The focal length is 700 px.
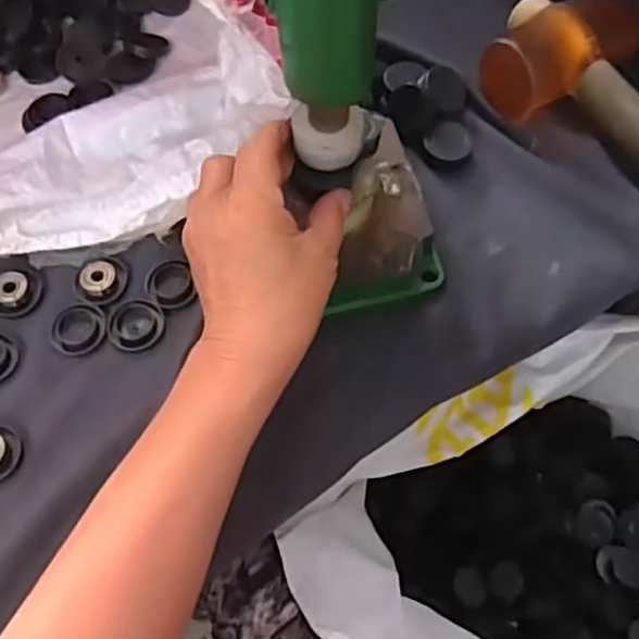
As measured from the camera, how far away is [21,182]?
438mm

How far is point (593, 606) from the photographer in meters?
0.572

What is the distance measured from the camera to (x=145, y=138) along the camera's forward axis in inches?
18.74

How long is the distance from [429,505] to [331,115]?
393 mm

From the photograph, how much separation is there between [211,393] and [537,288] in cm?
22.3

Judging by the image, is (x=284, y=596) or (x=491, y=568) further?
(x=491, y=568)

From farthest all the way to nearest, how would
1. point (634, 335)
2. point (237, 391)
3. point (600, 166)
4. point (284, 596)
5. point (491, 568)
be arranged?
point (491, 568) > point (634, 335) > point (600, 166) > point (284, 596) > point (237, 391)

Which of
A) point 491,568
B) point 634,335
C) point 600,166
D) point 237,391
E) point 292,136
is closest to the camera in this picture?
point 237,391

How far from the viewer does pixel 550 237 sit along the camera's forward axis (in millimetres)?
455

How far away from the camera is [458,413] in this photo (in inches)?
20.45

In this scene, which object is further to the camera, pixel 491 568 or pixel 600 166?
pixel 491 568

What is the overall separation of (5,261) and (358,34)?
0.274 metres

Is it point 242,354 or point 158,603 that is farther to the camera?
point 242,354

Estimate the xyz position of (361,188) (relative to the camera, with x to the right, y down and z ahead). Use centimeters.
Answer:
(2.4, -7.6, 41.0)

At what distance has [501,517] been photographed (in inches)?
24.90

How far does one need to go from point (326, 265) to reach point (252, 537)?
0.509 ft

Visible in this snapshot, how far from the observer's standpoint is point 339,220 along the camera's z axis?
38.2cm

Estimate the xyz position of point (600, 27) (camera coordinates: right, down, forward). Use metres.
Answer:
(0.189, -0.196, 0.473)

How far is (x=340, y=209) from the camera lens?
388 mm

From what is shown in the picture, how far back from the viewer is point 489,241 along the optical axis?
457 mm

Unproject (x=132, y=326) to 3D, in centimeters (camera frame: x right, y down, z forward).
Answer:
(-11.5, 0.4, 43.2)

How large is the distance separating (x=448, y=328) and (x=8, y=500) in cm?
27.0

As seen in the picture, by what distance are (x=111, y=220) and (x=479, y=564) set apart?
41.8 cm
